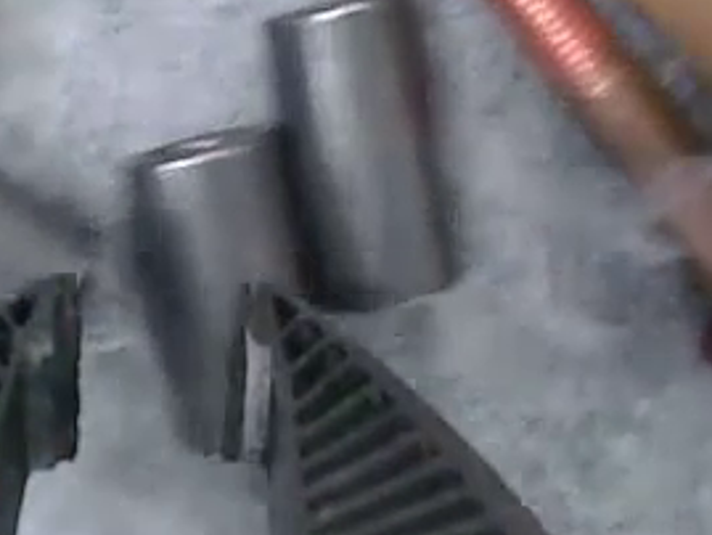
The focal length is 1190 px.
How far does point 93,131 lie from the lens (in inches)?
5.42

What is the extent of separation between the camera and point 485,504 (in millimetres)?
99

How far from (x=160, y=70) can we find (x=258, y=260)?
0.026 m

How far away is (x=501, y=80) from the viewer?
152 mm

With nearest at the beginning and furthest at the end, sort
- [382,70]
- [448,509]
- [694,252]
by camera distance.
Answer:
[448,509]
[382,70]
[694,252]

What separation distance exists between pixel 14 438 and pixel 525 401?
0.072 metres

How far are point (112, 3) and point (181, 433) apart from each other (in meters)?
0.052

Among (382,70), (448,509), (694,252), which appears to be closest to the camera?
(448,509)

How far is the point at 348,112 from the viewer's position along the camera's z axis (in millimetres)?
132

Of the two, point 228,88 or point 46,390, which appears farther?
point 228,88

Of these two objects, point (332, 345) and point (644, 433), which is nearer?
point (332, 345)

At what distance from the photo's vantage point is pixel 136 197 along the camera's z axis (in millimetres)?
133

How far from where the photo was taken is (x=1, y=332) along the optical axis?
11.5 centimetres

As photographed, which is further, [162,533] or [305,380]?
[162,533]

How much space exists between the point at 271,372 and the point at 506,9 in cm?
5.6

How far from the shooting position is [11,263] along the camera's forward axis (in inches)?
4.84

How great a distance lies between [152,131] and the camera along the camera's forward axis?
5.50 inches

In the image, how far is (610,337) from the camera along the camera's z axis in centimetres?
16.1

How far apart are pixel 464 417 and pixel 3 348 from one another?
0.065 m

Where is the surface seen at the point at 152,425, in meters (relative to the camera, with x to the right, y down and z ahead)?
(-0.025, 0.019, 0.145)

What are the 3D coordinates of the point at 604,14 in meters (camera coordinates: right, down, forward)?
(0.030, -0.031, 0.149)

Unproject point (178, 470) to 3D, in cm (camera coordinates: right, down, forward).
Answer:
(-2.2, 2.5, 14.7)

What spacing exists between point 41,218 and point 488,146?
5.8cm
